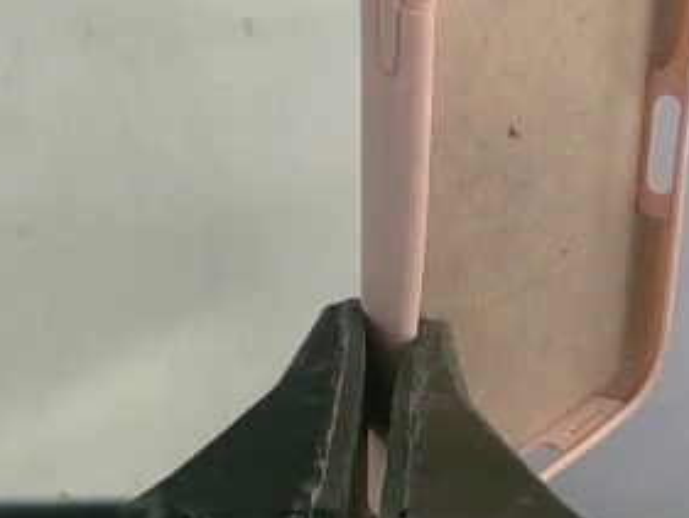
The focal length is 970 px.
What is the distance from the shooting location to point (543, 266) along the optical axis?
17.1 cm

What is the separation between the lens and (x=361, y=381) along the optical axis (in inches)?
4.45

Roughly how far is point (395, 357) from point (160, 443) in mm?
383

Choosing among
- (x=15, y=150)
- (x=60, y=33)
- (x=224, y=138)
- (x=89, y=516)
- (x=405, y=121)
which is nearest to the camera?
(x=89, y=516)

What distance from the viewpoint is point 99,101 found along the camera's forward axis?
48.4 cm

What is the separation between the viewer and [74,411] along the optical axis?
44.3cm

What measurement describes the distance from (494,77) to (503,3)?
0.012m

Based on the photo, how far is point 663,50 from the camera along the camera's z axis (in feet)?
0.586

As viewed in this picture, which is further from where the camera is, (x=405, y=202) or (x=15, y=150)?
(x=15, y=150)

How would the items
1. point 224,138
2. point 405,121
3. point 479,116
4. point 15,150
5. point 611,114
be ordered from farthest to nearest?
point 224,138 → point 15,150 → point 611,114 → point 479,116 → point 405,121

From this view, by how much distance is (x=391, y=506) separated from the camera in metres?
0.079

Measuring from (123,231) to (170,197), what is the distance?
0.143 feet

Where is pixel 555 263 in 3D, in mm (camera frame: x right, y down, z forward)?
(38, 1, 173)

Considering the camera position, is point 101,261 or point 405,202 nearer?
point 405,202

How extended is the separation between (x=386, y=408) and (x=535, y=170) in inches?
2.93

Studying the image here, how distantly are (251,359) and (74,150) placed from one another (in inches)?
6.37

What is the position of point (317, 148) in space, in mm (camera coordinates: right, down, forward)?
(-17, -76, 661)

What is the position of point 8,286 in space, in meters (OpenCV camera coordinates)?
(-0.141, 0.011, 0.421)

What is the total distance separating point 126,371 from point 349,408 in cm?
38.6

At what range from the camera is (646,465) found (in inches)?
31.89

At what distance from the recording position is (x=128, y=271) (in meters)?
0.485

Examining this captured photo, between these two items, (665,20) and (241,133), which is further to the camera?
(241,133)

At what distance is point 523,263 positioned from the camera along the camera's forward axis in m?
0.167
